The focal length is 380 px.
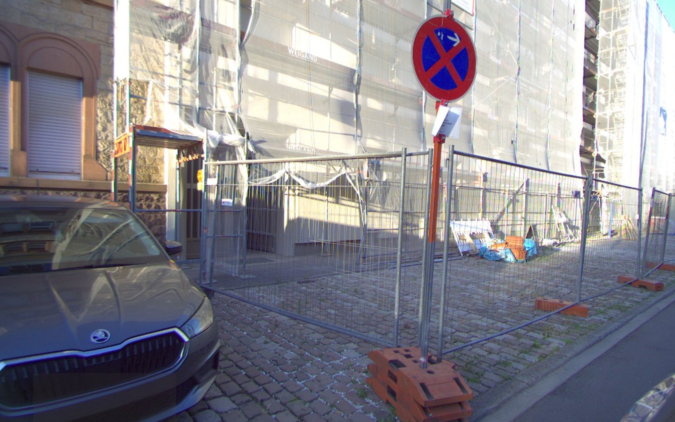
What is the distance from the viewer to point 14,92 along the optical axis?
6.45m

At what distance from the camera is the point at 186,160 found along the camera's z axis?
29.1ft

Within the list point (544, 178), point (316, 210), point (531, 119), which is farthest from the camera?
point (531, 119)

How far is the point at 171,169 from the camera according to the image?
26.0 feet

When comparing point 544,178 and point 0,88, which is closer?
point 0,88

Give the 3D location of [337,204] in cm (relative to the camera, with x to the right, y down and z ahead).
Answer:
(1, -18, 1073)

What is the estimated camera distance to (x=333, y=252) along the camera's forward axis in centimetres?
1035

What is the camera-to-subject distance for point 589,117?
72.6ft

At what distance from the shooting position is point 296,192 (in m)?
9.94

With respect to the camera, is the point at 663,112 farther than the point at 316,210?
Yes

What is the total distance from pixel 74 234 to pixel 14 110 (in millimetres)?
4059

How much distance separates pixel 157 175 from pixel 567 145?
56.3 feet

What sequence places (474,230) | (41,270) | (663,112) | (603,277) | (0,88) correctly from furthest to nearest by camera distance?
(663,112) > (474,230) > (603,277) > (0,88) > (41,270)

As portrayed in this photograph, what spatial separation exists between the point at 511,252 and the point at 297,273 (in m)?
6.21

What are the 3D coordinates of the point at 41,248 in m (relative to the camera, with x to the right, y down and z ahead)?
(-3.29, 0.40, 4.29)

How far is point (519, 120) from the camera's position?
47.4ft

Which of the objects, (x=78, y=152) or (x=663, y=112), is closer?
(x=78, y=152)

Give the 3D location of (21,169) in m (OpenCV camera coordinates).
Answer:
(-5.32, -0.66, 6.51)

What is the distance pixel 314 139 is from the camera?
400 inches

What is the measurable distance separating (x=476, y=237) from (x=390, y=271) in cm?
460

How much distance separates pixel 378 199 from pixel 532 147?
760cm

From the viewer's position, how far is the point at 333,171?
992 centimetres

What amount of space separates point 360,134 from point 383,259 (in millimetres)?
3008
